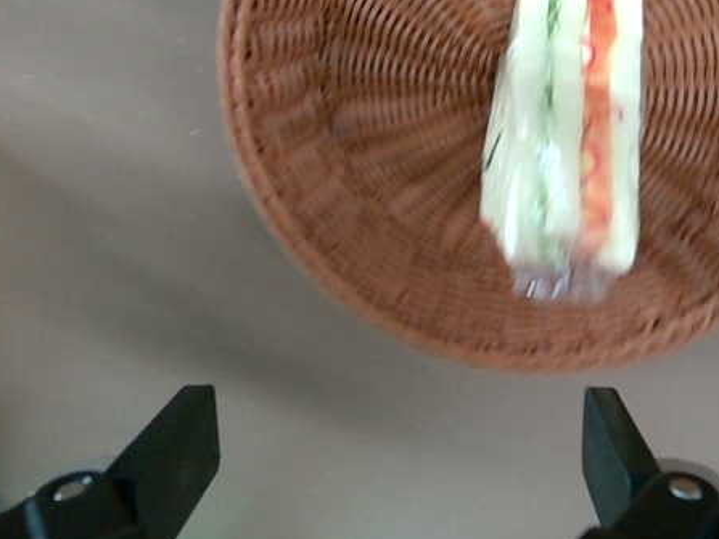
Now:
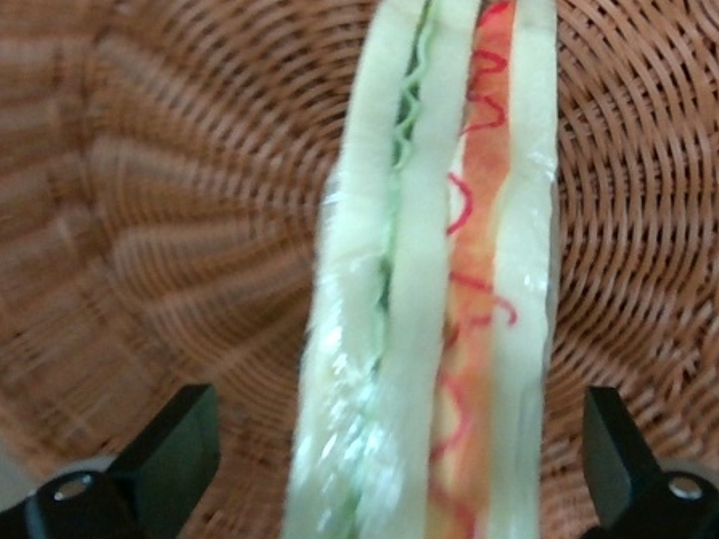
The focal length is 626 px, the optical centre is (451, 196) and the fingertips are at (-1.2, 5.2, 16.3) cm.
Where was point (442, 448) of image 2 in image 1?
[586, 179]
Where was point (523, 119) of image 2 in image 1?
[623, 9]
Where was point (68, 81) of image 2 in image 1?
[319, 5]
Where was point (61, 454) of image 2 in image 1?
[314, 246]
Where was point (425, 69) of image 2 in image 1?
out of view
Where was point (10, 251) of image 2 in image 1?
[284, 115]
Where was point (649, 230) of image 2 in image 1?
[698, 93]
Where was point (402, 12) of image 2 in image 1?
out of view
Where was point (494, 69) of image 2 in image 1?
out of view
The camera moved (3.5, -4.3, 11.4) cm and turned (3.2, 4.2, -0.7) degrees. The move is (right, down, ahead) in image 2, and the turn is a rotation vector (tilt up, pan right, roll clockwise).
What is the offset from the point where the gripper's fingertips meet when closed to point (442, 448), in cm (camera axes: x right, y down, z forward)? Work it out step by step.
Match in image 1: (586, 179)
Lens distortion: small
With the camera's turn undone = (586, 179) rotated by (-3.2, -4.2, 0.7) degrees = (539, 215)
Disparity in y = 215 - 448 = -233 px
Pixels from centre = 215 - 196 = 19 px
Depth = (focal length * move down - pixels from centre * move ahead) / disparity = (626 * (-4.3) - 19 * 11.4) / (-233) = (-2691.8 - 216.6) / (-233) = -2908.4 / (-233) = 12.5 cm
Right of the camera = (x - centre x) * depth / focal length = (442 - 451) * 12.5 / 626 = -0.2 cm
Down from the camera = (y - centre y) * depth / focal length = (448 - 196) * 12.5 / 626 = 5.0 cm
From the fingertips = (right, down, depth) - fingertips = (-0.2, 5.0, 12.5) - (-1.2, 5.2, 16.3) = (1.0, -0.2, -3.8) cm
If I closed now, would that point be between the fingertips? maybe
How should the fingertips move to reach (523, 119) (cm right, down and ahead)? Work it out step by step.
Match in image 1: (623, 9)
Lens distortion: small
With the camera's turn undone = (623, 9) rotated by (-3.2, -4.2, 0.7) degrees = (574, 51)
Disparity in y = 51 - 119 = -68 px
Pixels from centre = 51 - 196 = -145 px
Depth = (focal length * move down - pixels from centre * move ahead) / disparity = (626 * (-4.3) - (-145) * 11.4) / (-68) = (-2691.8 - (-1653)) / (-68) = -1038.8 / (-68) = 15.3 cm
Right of the camera = (x - centre x) * depth / focal length = (523 - 451) * 15.3 / 626 = 1.8 cm
Down from the camera = (y - centre y) * depth / focal length = (119 - 196) * 15.3 / 626 = -1.9 cm
From the fingertips = (right, down, depth) - fingertips = (1.8, -1.9, 15.3) - (-1.2, 5.2, 16.3) = (3.0, -7.1, -1.0) cm
If I closed now, would that point be between the fingertips? no
